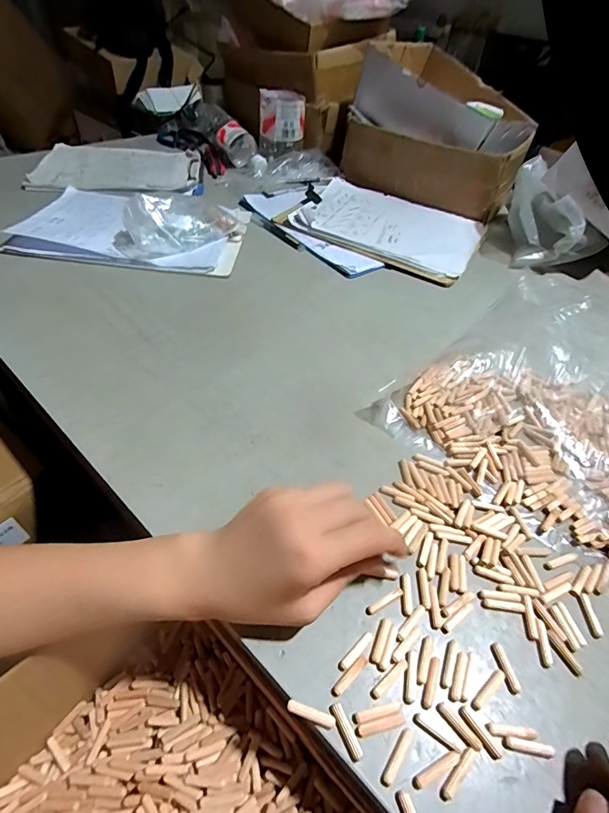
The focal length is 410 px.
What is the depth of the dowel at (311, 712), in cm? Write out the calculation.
Edge pixels: (286, 706), (335, 724)
Actual size ≈ 3.2 cm
Size in the image = √((335 − 286)² + (724 − 706)²) = 52 px
Distance = focal length × actual size / size in the image = 410 × 3.2 / 52 = 25.2 cm
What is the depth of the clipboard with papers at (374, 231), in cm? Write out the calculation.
Edge pixels: (303, 205), (467, 267)
Actual size ≈ 31.0 cm
Size in the image = √((467 − 303)² + (267 − 205)²) = 175 px
Distance = focal length × actual size / size in the image = 410 × 31.0 / 175 = 72.6 cm
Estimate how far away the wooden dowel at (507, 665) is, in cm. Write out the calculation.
Edge pixels: (493, 642), (517, 694)
Actual size ≈ 3.9 cm
Size in the image = √((517 − 493)² + (694 − 642)²) = 57 px
Distance = focal length × actual size / size in the image = 410 × 3.9 / 57 = 28.1 cm
